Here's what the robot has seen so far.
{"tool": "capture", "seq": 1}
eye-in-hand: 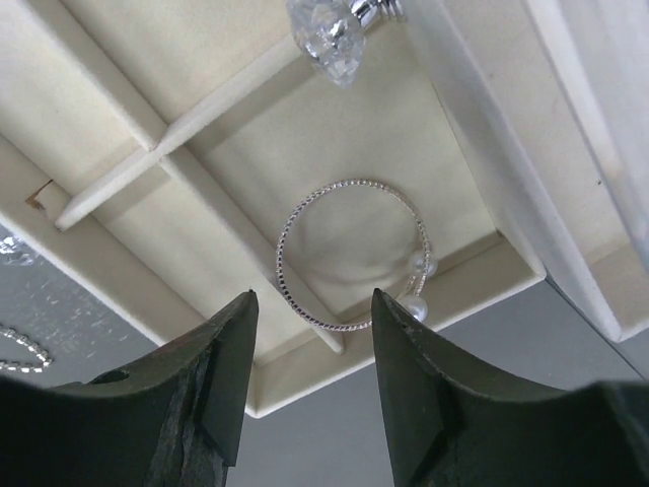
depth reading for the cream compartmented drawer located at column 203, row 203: 0.124 metres.
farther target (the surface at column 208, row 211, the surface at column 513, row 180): The surface at column 208, row 211.
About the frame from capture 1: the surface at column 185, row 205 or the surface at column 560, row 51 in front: The surface at column 560, row 51.
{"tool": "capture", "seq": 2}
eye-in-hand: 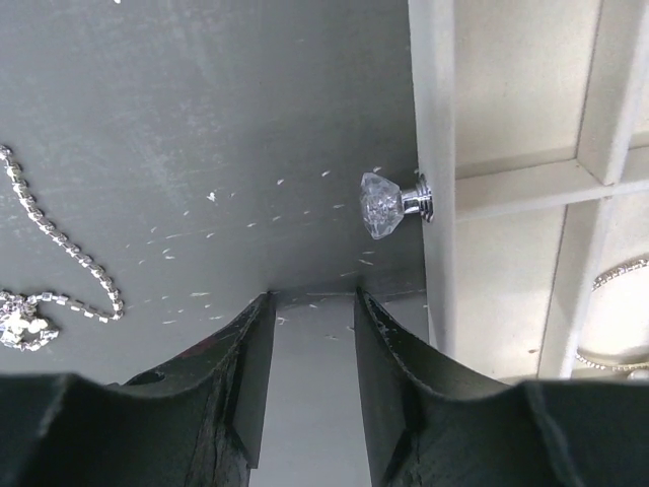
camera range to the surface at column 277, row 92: 0.108 metres.
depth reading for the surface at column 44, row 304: 0.146 metres.
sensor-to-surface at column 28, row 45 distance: 0.099 metres.
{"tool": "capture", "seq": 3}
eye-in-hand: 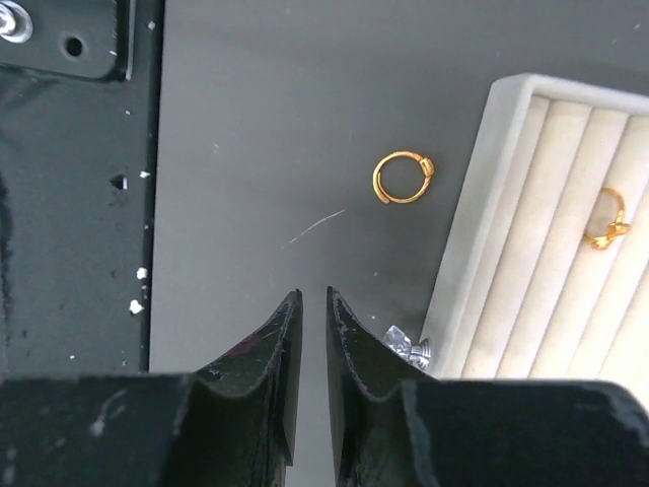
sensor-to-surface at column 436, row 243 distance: 0.171 metres.
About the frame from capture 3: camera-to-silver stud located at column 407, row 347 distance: 0.178 metres.
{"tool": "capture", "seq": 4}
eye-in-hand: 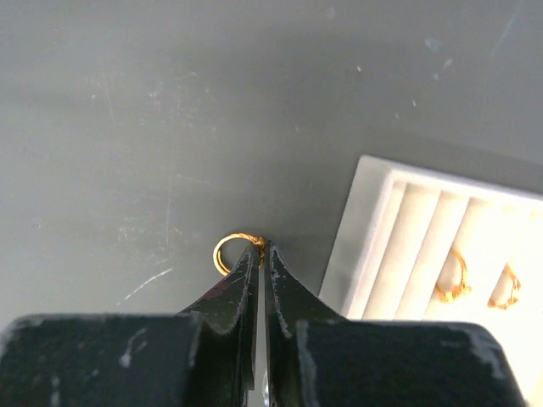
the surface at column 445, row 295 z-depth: 0.150 metres.
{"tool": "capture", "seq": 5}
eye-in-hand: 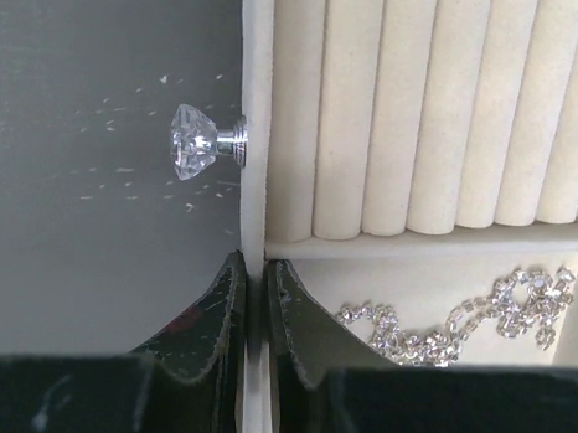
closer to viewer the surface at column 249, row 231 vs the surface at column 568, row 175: The surface at column 249, row 231.
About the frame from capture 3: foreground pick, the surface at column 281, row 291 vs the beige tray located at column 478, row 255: The beige tray located at column 478, row 255.
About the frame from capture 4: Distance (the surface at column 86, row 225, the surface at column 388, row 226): 0.129 metres.
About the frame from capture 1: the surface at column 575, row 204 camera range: 0.114 metres.
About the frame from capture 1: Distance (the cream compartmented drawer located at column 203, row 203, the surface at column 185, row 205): 0.023 metres.
